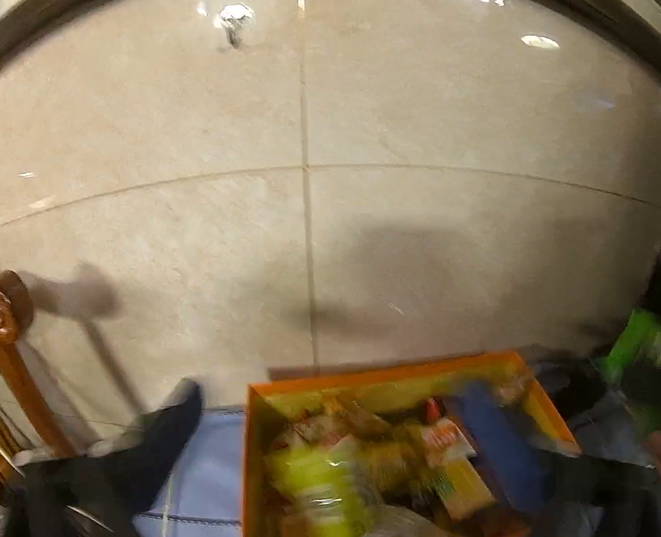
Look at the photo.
Q: how far away is the orange cardboard box at [255, 476] from the camera in this shot
A. 17 cm
B. 37 cm
C. 25 cm
A: C
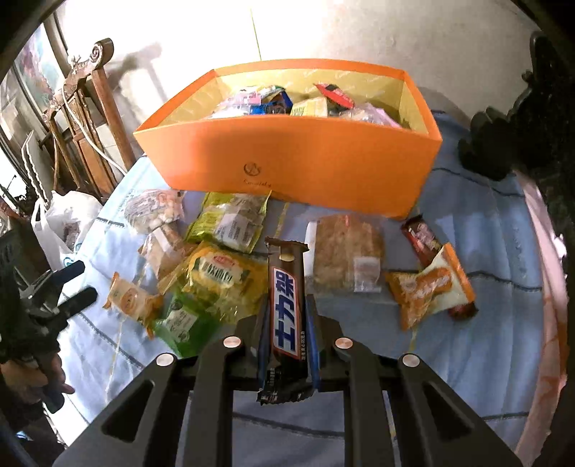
Q: how far away is the chocolate bar at [286, 316] from the camera in this shot
A. 21 cm
B. 10 cm
A: B
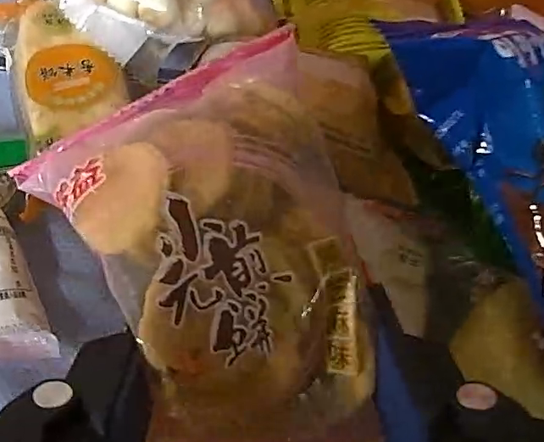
Q: how far away is the blue packet at [516, 136] from the camera in this shot
A. 20 cm
B. 13 cm
A: B
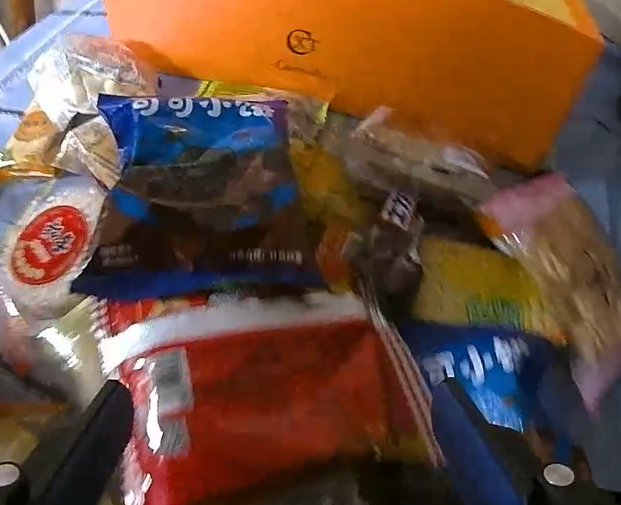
Q: how far away is the orange box at [339, 26] from the camera in this shot
A. 68 cm
B. 24 cm
C. 48 cm
D. 34 cm
A: B
